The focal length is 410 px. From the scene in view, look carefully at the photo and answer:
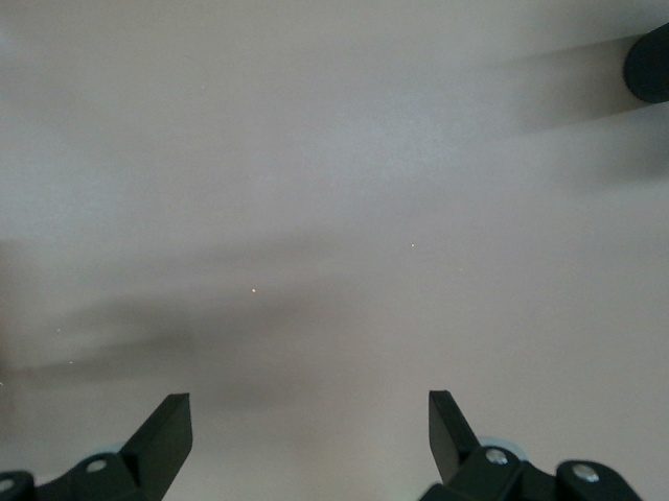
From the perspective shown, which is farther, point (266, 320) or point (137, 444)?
point (266, 320)

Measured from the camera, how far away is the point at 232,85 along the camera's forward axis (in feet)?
1.831

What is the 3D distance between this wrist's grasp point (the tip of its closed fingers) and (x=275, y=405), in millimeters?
514

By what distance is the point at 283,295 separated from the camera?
1.991 ft

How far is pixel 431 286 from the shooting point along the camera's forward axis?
0.602m

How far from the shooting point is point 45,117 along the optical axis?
0.568 meters

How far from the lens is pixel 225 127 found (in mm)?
568

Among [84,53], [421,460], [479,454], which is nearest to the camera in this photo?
[479,454]

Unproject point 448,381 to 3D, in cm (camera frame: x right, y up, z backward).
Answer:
(17.4, -20.1, -62.6)

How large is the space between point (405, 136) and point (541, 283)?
298 millimetres

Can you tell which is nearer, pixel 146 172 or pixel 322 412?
pixel 146 172

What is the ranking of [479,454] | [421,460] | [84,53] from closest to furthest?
[479,454]
[84,53]
[421,460]

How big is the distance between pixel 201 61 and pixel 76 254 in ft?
1.109

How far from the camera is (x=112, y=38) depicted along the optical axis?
1.803 feet

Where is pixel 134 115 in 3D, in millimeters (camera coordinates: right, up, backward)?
(-286, 193, -566)

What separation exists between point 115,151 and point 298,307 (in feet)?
1.136

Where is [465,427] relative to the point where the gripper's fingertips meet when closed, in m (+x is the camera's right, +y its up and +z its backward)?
(0.053, 0.002, 0.031)

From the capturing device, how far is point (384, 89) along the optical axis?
1.826 feet

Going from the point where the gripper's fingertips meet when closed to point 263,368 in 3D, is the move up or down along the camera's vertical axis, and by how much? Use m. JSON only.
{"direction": "down", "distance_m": 0.122}

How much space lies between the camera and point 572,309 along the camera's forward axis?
1.983 feet

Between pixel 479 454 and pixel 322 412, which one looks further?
pixel 322 412

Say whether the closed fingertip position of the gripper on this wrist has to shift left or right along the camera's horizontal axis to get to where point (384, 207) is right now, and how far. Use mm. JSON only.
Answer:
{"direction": "right", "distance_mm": 78}

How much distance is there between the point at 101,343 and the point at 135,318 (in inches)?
2.75

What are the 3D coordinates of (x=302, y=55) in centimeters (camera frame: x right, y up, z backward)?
(-4.7, 26.9, -55.1)

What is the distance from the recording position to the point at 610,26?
539mm

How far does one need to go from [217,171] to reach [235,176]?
0.026 metres

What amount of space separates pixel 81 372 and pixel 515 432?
69.5cm
